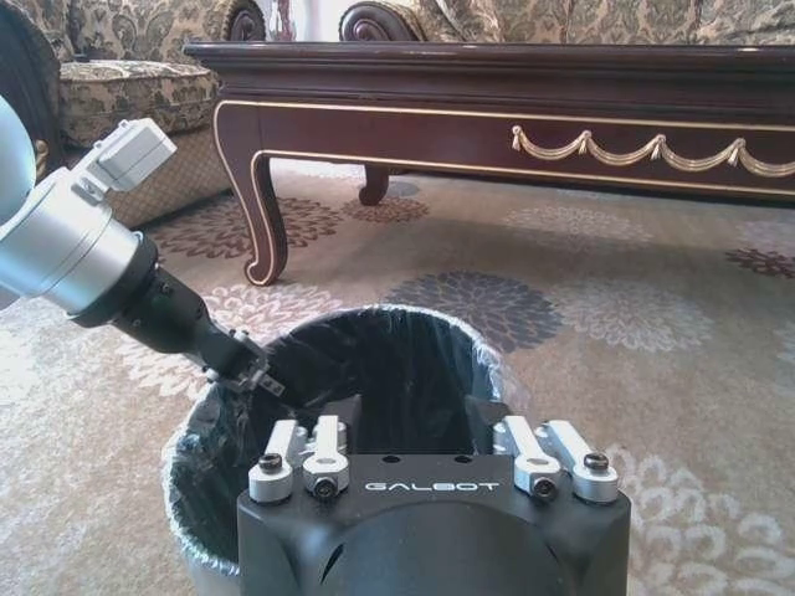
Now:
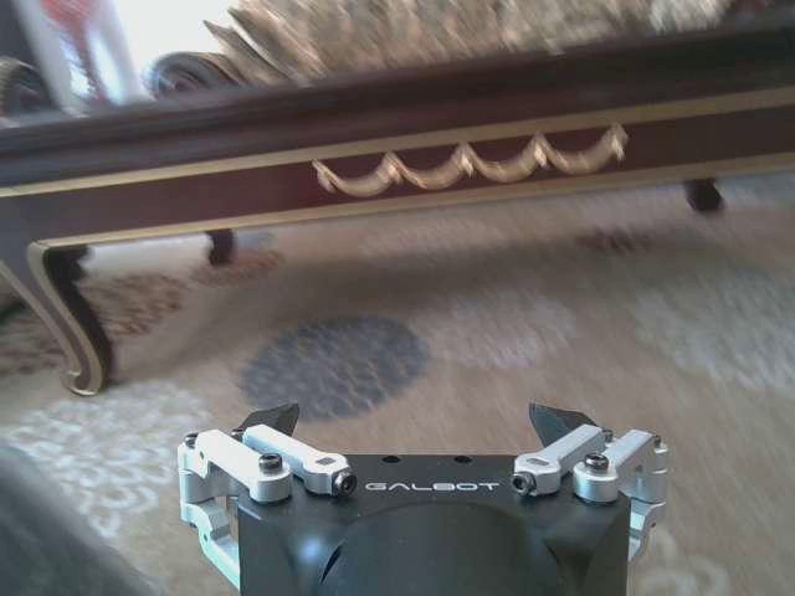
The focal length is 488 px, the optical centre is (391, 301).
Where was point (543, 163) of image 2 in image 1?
[732, 160]
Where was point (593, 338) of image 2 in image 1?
[729, 345]
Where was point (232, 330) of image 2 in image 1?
[379, 261]
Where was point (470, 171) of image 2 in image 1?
[654, 156]
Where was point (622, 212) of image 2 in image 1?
[787, 238]
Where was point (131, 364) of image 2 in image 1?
[292, 269]
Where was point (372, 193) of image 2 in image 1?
[553, 157]
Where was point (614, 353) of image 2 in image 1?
[749, 363]
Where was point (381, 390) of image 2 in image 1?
[512, 339]
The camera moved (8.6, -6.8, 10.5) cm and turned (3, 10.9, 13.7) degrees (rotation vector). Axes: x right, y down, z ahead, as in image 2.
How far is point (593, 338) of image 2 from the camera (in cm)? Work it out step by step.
Same point in image 1: (729, 345)
Lens distortion: small
Without the rotation = (729, 345) rotated by (-3, -10.9, -13.7) degrees = (611, 302)
Parallax in y = 302 - 338 = -36 px
Pixels from centre = 302 - 301 = 1 px
Depth = (focal length * move down - pixels from centre * move ahead) / parallax = (488 * (-6.8) - 1 * 10.5) / (-36) = (-3318.4 - 10.5) / (-36) = -3328.9 / (-36) = 92.5 cm
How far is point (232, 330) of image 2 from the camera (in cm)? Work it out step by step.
Same point in image 1: (379, 261)
Lens distortion: small
Without the rotation = (379, 261) rotated by (-3, -10.9, -13.7) degrees = (279, 301)
Parallax in x = 279 - 232 = 47 px
Pixels from centre = 279 - 391 = -112 px
Depth = (focal length * move right - pixels from centre * move ahead) / parallax = (488 * 8.6 - (-112) * 10.5) / 47 = (4196.8 - (-1176)) / 47 = 5372.8 / 47 = 114.3 cm
